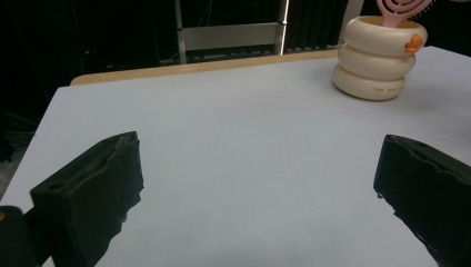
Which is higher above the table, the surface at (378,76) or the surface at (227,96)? the surface at (378,76)
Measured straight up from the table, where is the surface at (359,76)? 3.3 centimetres
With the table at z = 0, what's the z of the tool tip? 9.2 centimetres
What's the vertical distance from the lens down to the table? 16.5 centimetres
